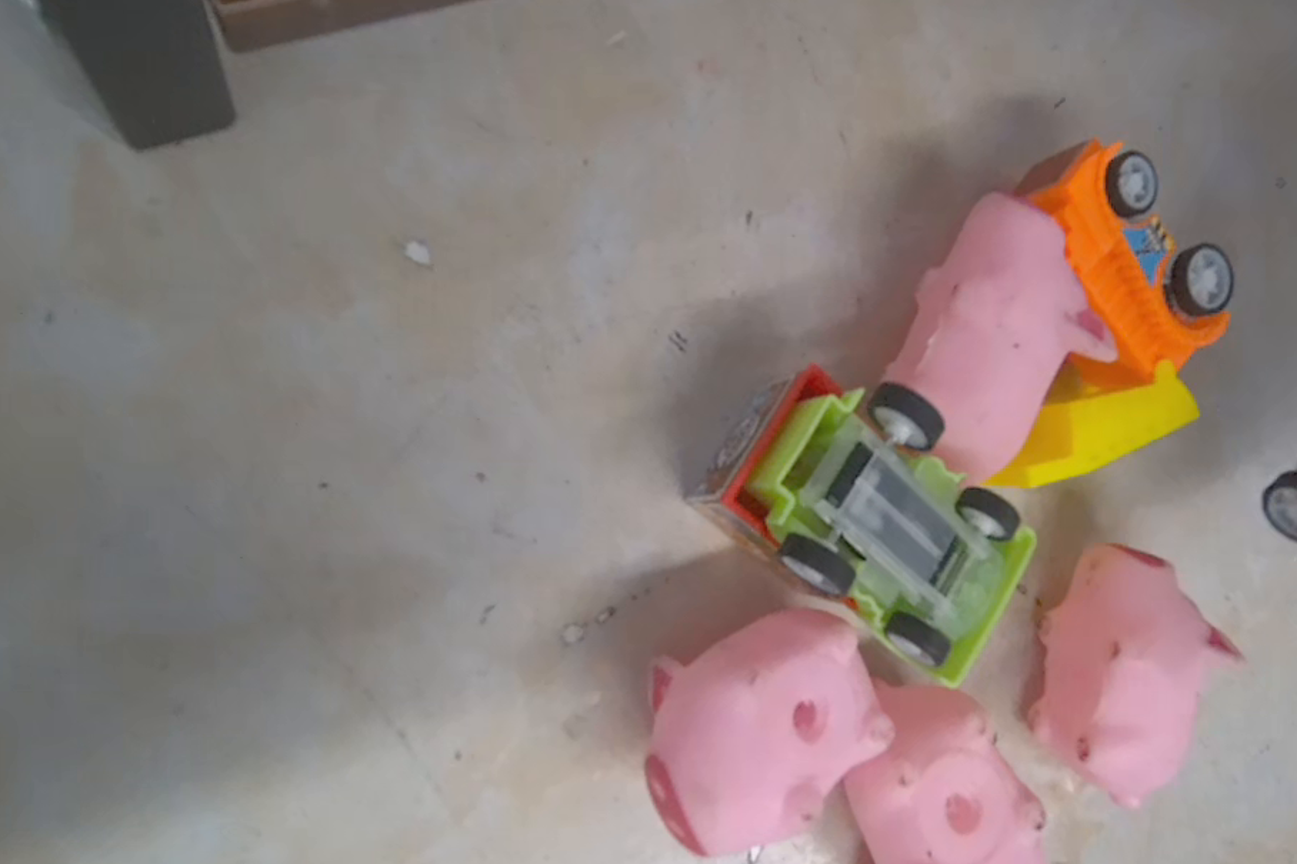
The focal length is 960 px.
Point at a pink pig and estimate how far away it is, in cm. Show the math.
Location: (950, 817)
Edge pixels: (861, 828), (1044, 812)
Size in the image = sqrt((1044 - 861)^2 + (828 - 812)^2) = 184 px
Real size ≈ 3.2 cm
Distance = focal length * real size / size in the image = 960 * 3.2 / 184 = 16.7 cm
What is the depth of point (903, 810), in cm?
16.4
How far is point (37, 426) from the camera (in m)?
0.13
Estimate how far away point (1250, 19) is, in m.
0.22
